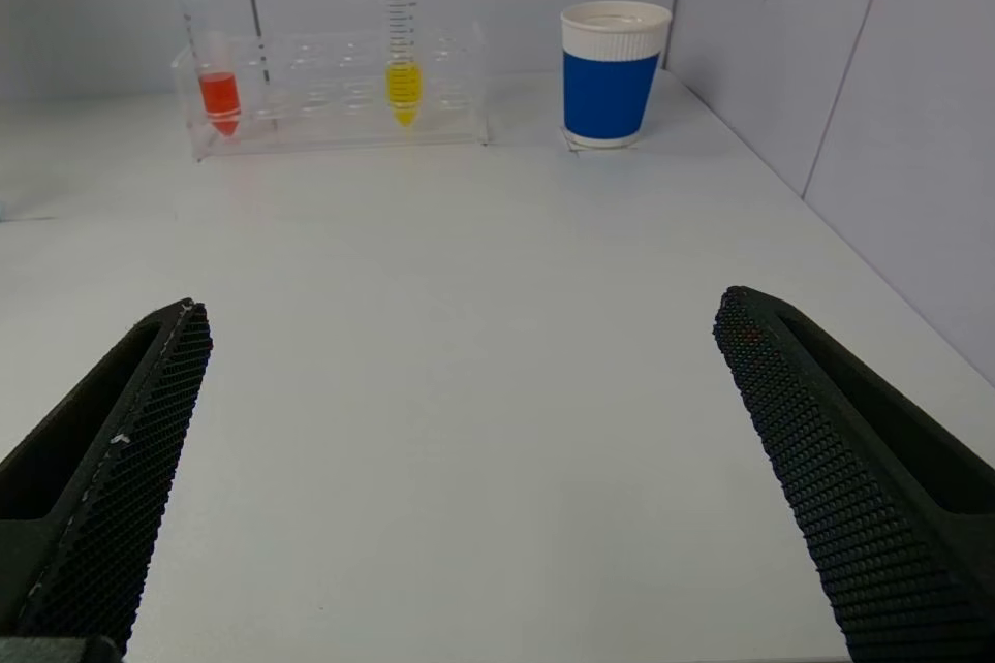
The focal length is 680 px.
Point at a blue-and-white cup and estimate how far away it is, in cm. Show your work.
Position in the image: (615, 30)
Opposite edges: (563, 74), (653, 74)
Span in the image = 653 - 563 = 90 px
Actual span: about 6.4 cm
Distance from the camera = focal length * actual span / span in the image = 680 * 6.4 / 90 = 48.4 cm
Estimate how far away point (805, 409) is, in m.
0.095
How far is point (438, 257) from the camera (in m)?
0.409
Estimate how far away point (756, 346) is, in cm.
11.0
